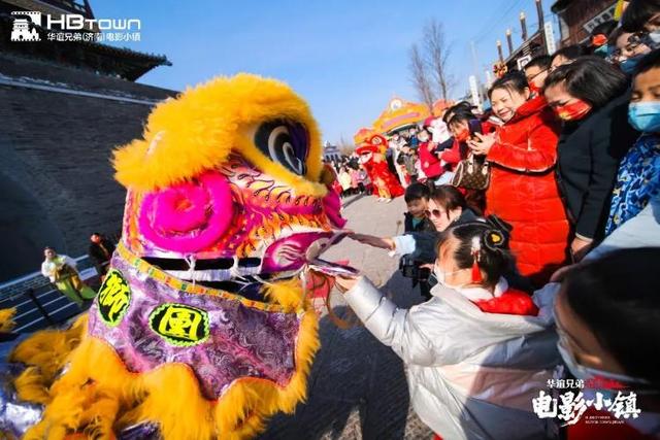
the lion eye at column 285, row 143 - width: 0.2 m
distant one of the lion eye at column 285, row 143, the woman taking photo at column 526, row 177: The woman taking photo
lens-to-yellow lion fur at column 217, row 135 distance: 1.2 m
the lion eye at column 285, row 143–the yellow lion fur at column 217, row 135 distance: 0.3 m
